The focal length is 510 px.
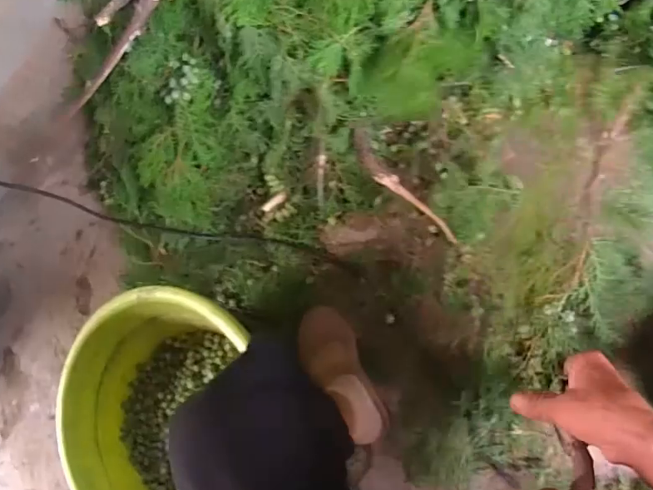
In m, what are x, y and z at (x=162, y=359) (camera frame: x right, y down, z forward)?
(-0.303, 0.199, 0.883)

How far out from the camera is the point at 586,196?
1.545 ft

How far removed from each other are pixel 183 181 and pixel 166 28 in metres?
0.279

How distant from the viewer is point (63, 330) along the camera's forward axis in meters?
1.049

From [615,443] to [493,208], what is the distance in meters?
0.527

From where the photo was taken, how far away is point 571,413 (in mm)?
325

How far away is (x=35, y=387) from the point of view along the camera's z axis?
3.471 feet

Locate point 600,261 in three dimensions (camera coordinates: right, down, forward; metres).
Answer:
(0.256, 0.012, 0.434)

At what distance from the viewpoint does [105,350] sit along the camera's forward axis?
0.808m

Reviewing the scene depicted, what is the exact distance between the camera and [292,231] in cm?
89.0

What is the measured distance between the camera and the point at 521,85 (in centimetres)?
79.8

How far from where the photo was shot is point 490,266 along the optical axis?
2.491 feet

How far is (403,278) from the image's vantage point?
80.4cm

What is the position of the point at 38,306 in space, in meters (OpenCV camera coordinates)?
(-0.706, 0.128, 1.093)

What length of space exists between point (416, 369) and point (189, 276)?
1.445ft
